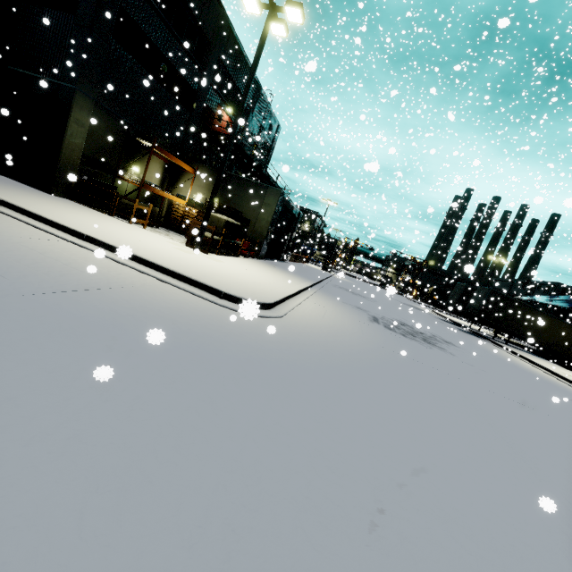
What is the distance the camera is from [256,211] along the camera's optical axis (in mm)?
19797

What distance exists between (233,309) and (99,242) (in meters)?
4.30

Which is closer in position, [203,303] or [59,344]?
[59,344]

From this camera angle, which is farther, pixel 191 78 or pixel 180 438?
pixel 191 78

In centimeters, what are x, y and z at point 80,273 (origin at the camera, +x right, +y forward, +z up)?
(-390, 544, 23)

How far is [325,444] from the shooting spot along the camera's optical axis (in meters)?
3.08

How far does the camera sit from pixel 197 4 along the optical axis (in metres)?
17.3

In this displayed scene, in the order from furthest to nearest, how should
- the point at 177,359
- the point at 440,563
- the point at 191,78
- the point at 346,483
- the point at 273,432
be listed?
the point at 191,78 > the point at 177,359 > the point at 273,432 > the point at 346,483 > the point at 440,563

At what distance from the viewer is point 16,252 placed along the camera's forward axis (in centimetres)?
535

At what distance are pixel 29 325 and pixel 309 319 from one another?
257 inches

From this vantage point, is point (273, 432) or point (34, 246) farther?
point (34, 246)

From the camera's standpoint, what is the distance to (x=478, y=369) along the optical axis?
10.6m

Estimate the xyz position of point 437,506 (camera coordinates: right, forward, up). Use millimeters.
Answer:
(1462, 2760, -2126)

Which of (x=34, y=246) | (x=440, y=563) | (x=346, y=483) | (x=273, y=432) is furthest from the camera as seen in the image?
(x=34, y=246)

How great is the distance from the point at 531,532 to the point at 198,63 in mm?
25284

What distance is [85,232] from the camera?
25.6ft

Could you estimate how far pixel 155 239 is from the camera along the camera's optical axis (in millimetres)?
11656

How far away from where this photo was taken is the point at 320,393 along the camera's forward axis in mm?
4168

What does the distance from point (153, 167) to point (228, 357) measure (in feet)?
61.8

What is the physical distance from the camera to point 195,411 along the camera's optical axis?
2.85m

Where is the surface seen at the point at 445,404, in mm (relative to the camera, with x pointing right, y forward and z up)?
(3162, 5668, -2347)

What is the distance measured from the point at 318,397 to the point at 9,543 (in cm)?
321

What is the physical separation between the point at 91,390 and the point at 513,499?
15.6ft
